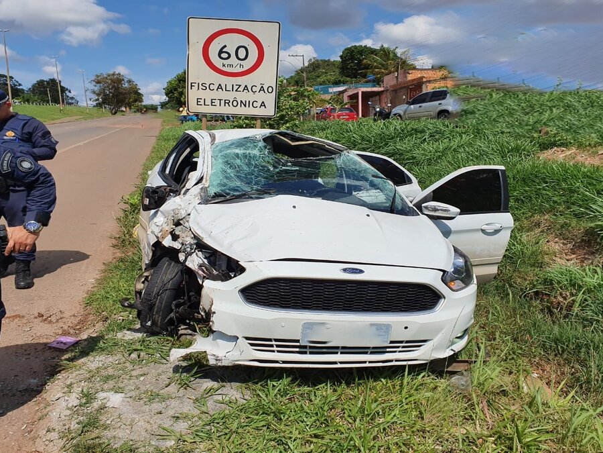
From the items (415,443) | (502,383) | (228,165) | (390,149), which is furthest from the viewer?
(390,149)

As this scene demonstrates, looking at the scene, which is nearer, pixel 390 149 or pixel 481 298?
pixel 481 298

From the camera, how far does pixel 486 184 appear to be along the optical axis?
4132 millimetres

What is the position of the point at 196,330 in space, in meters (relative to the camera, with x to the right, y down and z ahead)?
(-0.69, 0.68, 3.27)

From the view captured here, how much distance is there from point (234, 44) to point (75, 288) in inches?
140

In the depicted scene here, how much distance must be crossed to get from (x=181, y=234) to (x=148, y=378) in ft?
3.05

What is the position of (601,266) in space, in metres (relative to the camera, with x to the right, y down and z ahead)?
(2.75, 0.37, 4.51)

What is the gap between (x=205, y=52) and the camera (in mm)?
6276

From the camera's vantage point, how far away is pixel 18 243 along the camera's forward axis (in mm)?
2651

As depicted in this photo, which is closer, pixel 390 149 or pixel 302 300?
pixel 302 300

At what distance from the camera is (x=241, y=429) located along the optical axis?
8.58ft

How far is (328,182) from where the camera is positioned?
3.91m

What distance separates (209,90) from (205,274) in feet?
13.5

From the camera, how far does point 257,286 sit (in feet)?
8.88

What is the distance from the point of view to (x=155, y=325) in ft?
11.0

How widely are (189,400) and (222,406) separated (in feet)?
0.66

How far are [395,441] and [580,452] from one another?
0.92m

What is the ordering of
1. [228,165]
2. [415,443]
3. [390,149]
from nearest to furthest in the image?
[415,443], [228,165], [390,149]

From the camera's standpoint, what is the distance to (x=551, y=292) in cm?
424

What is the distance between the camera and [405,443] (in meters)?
2.54

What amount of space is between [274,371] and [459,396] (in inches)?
44.7

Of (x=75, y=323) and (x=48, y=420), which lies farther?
(x=75, y=323)

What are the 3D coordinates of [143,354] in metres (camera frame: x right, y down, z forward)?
(-1.08, 0.88, 3.41)
